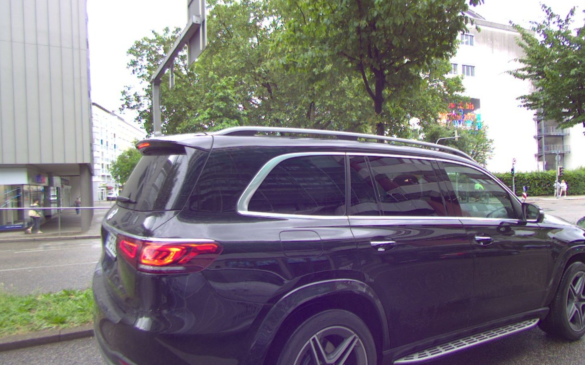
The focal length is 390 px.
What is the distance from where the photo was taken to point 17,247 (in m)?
10.1

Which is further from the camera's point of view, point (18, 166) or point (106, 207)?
point (18, 166)

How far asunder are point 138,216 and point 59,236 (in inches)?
527

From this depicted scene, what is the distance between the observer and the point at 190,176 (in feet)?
6.77

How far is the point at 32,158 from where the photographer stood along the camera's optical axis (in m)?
19.7

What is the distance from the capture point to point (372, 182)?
8.66ft

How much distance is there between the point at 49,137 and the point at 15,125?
62.1 inches

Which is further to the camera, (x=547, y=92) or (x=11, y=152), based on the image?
(x=11, y=152)

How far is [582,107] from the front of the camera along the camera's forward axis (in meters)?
11.3

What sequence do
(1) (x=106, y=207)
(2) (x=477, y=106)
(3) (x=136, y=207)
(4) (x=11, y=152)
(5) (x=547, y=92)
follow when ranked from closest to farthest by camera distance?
1. (3) (x=136, y=207)
2. (1) (x=106, y=207)
3. (5) (x=547, y=92)
4. (4) (x=11, y=152)
5. (2) (x=477, y=106)

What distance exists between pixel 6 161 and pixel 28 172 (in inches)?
50.5

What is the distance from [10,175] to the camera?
19663mm

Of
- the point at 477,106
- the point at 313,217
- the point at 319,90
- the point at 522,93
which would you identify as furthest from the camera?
the point at 477,106

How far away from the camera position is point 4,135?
1918 centimetres

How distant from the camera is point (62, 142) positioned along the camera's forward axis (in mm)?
20385

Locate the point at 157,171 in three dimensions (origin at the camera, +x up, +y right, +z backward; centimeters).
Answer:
(6, -76, -218)

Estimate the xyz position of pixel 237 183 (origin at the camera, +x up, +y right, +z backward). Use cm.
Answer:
(0, -31, -219)

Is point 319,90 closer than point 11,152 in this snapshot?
Yes

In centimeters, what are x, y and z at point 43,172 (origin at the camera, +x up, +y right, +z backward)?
(70, -1724, -2662)

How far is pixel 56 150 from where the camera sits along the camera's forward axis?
20256 mm

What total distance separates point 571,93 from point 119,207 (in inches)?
527

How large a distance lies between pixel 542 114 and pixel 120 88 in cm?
2471

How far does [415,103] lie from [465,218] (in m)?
23.6
